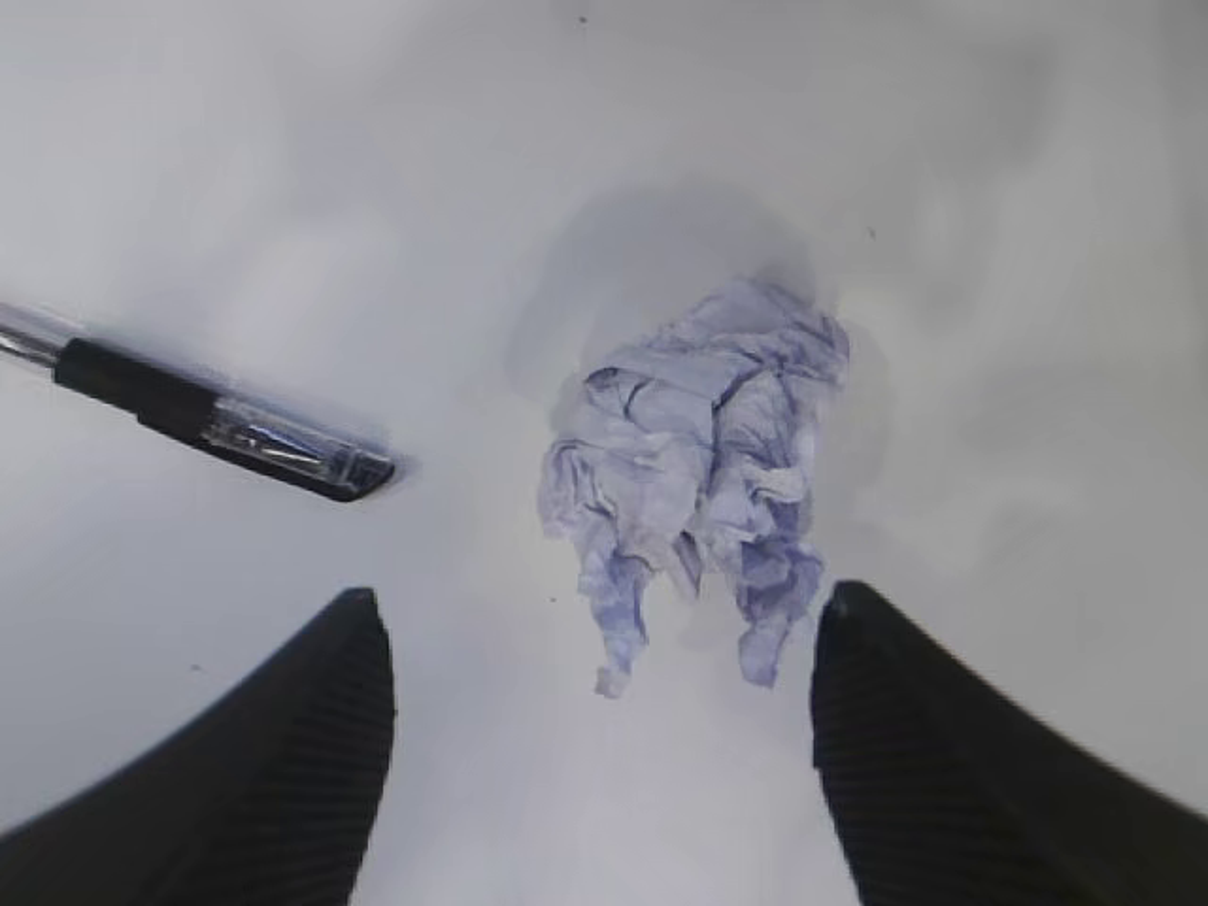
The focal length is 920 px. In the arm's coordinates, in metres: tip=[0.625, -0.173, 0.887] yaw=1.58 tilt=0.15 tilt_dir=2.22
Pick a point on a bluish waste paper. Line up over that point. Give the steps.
Bluish waste paper: at (676, 472)
Where the gripper would land: (540, 397)
Gap right in the picture ≈ 0.022 m
Gap up in the picture ≈ -0.003 m
Picture right, in the arm's axes = (cos(yaw), sin(yaw)) = (cos(1.58), sin(1.58)) = (-0.009, 1.000)
Picture up, in the arm's axes = (-sin(yaw), cos(yaw)) = (-1.000, -0.009)
Move = gap right × picture right + gap up × picture up = 0.022 × (-0.009, 1.000) + (-0.003) × (-1.000, -0.009) = (0.003, 0.022) m
Target = tip + move = (0.625, -0.173) + (0.003, 0.022) = (0.628, -0.151) m
Length of the move = √(0.003² + 0.022²) = 0.022 m
Lined up before moving (within 0.02 m)? 0.022 ≥ 0.02, so no
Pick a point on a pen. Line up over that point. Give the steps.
Pen: at (219, 423)
Where the gripper would land: (540, 397)
Gap right in the picture ≈ -0.067 m
Gap up in the picture ≈ -0.001 m
Picture right, in the arm's axes = (cos(yaw), sin(yaw)) = (cos(1.58), sin(1.58)) = (-0.009, 1.000)
Picture up, in the arm's axes = (-sin(yaw), cos(yaw)) = (-1.000, -0.009)
Move = gap right × picture right + gap up × picture up = -0.067 × (-0.009, 1.000) + (-0.001) × (-1.000, -0.009) = (0.002, -0.067) m
Target = tip + move = (0.625, -0.173) + (0.002, -0.067) = (0.627, -0.240) m
Length of the move = √(0.002² + (-0.067)²) = 0.067 m
Lined up before moving (within 0.02 m)? 0.067 ≥ 0.02, so no
